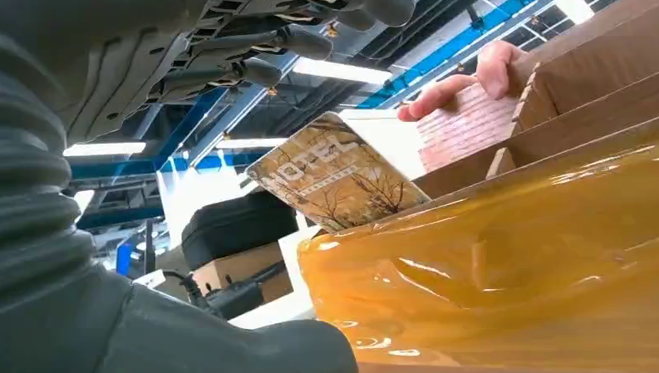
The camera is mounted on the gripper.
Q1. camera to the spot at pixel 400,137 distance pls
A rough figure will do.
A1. 599mm

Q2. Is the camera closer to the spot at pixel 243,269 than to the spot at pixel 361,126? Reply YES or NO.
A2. NO

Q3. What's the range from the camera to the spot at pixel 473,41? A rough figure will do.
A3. 3921mm

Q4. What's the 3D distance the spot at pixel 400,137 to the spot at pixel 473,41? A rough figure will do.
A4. 3943mm

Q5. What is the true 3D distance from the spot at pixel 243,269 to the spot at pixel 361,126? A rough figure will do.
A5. 409mm

